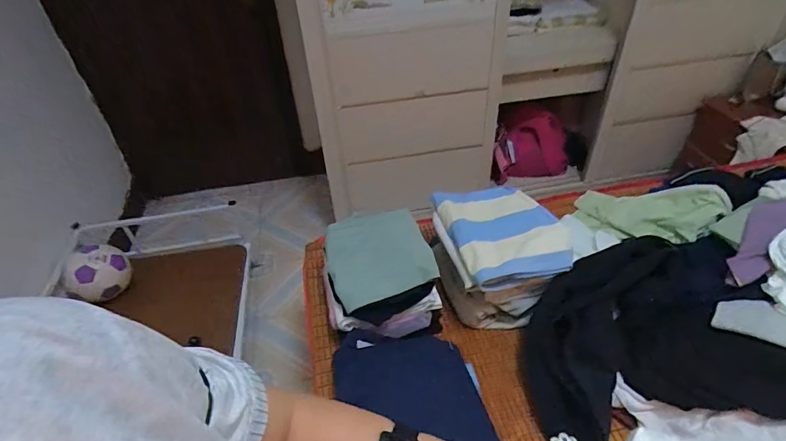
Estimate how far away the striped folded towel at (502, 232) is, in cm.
102.7
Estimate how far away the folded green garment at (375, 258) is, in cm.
98.4
